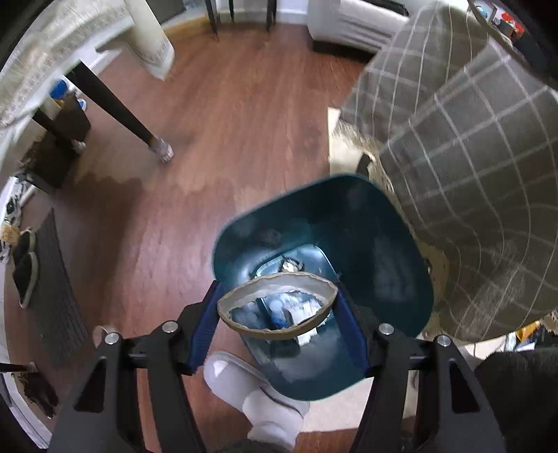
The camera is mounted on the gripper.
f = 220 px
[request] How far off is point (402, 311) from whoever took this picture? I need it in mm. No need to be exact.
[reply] Looks like 251 mm.
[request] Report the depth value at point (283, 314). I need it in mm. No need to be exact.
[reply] It's about 442 mm away.
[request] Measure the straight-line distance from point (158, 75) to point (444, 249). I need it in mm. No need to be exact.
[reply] That's roughly 581 mm.
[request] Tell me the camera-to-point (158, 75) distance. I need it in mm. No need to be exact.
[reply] The camera is 293 mm from point (158, 75).
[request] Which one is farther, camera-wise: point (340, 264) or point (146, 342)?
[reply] That's point (340, 264).
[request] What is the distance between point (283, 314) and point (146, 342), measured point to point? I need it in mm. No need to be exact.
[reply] Close to 412 mm.
